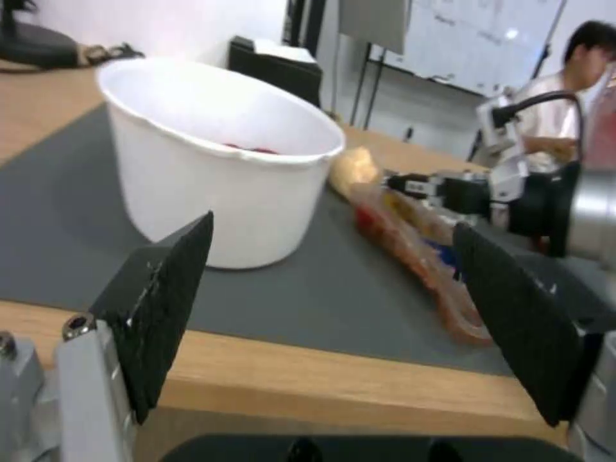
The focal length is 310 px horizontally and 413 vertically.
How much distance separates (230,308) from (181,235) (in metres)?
0.155

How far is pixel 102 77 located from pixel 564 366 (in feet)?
1.024

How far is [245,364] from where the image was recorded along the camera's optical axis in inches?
8.66

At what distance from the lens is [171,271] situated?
0.307 feet

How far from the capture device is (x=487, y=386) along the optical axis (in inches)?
10.24

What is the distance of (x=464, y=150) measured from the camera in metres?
3.315

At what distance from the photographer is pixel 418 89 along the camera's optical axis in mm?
3025

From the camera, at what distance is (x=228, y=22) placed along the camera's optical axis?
2.572ft

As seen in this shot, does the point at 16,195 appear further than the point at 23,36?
No

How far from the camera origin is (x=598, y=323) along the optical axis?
7.0cm

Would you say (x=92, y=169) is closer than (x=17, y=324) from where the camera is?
No

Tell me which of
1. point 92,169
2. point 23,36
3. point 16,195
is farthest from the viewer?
point 23,36

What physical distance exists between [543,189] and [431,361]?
185mm

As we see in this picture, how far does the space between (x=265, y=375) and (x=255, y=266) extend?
8.9 centimetres

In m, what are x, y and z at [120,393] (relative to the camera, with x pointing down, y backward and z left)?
(0.028, -0.072, 0.044)

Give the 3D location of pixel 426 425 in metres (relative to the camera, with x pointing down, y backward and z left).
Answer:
(0.113, -0.240, -0.092)

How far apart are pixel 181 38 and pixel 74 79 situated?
1.122 ft

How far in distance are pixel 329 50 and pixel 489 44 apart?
1.500 meters

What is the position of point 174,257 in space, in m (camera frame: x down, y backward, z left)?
(0.006, -0.095, 0.041)

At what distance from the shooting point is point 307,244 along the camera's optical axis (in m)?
0.347

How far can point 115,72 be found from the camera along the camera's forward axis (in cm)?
28.2

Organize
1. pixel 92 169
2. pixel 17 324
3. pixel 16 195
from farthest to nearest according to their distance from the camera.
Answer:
pixel 92 169, pixel 16 195, pixel 17 324

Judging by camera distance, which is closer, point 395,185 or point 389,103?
point 395,185
